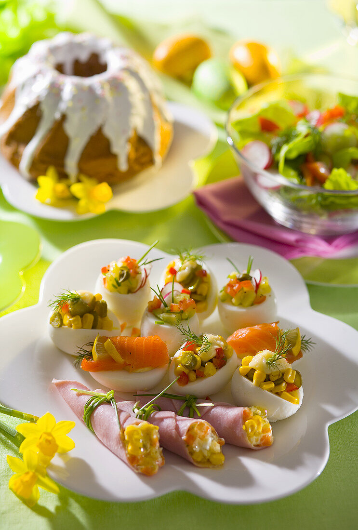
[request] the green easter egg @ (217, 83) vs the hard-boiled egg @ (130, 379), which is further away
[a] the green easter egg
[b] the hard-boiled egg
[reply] a
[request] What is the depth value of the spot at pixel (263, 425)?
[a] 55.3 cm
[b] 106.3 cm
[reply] a
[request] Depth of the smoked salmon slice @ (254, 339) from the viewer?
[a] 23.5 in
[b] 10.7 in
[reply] a
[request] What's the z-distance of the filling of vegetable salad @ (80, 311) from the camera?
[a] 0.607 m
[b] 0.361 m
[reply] a
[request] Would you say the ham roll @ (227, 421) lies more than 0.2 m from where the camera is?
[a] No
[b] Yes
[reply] b
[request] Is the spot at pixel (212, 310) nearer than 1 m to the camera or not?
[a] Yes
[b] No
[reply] a
